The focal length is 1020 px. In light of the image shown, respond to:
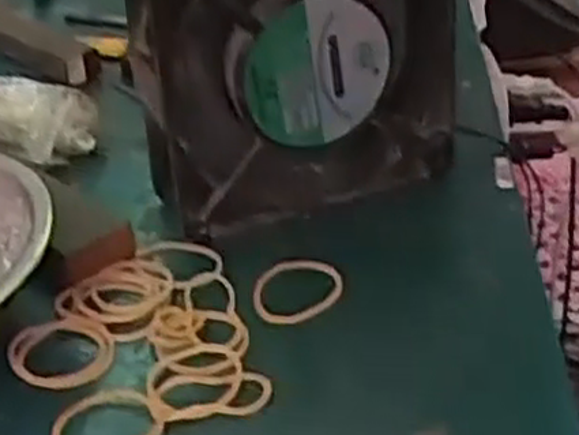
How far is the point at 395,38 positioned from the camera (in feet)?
1.36

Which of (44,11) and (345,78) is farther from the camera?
(44,11)

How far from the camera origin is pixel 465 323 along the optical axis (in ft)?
1.15

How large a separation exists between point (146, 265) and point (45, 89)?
0.384 feet

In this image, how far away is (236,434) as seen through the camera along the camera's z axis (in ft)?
1.03

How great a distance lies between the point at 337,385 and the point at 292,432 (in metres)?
0.03

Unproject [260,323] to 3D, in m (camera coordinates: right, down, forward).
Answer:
(-0.010, 0.037, 0.355)

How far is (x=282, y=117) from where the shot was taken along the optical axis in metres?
0.39

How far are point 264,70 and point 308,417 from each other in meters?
0.13

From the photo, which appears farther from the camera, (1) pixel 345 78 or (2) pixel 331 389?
(1) pixel 345 78

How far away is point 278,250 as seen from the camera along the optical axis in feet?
1.28

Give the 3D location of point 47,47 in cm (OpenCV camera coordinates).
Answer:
(-12.4, -8.8, 53.2)

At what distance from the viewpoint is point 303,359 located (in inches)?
13.42

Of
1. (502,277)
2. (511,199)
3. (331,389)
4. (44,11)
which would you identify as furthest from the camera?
(44,11)

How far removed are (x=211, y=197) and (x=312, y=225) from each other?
41 mm

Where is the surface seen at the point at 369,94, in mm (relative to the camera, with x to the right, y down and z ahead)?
(31, -48, 397)

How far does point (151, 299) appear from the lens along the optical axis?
0.37m

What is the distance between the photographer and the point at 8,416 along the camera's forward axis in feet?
1.06

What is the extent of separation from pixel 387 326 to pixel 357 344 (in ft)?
0.04

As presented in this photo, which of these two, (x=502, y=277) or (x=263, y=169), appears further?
(x=263, y=169)

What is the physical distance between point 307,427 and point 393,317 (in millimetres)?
62

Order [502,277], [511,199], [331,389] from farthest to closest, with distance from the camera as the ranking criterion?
[511,199] → [502,277] → [331,389]

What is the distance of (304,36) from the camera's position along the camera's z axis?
371mm
